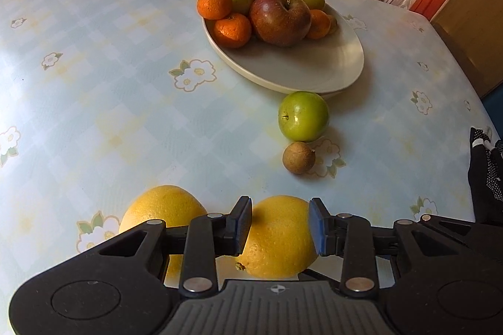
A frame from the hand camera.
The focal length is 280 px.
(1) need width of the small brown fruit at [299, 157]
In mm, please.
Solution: 27
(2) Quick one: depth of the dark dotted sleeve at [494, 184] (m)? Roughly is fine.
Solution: 0.30
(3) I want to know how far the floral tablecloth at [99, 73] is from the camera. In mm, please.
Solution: 221
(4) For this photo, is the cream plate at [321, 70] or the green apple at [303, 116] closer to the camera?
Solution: green apple
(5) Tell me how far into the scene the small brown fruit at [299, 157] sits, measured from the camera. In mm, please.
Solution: 222
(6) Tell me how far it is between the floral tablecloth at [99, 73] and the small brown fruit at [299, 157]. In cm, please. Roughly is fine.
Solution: 21
